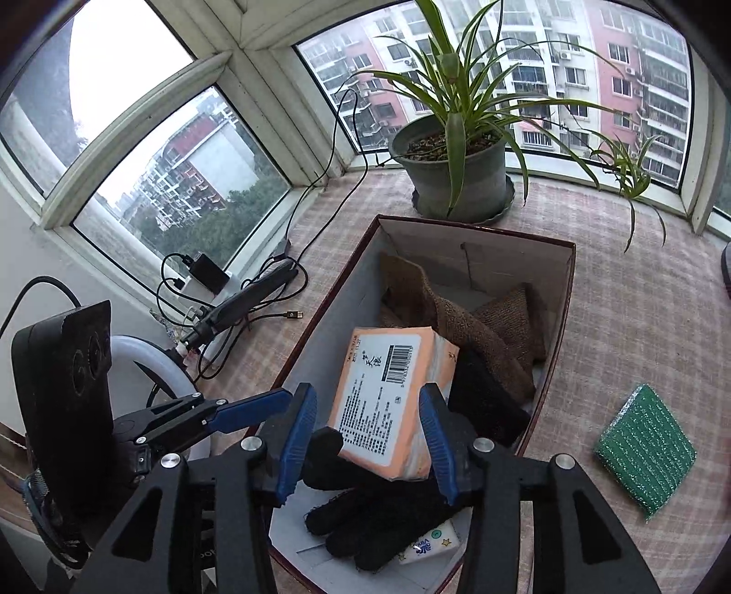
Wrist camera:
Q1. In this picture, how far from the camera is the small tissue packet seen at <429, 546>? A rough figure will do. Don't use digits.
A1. sixteen centimetres

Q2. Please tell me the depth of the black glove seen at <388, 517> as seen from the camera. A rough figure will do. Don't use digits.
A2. eighteen centimetres

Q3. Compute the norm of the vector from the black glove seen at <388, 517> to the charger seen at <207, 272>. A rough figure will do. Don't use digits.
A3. forty centimetres

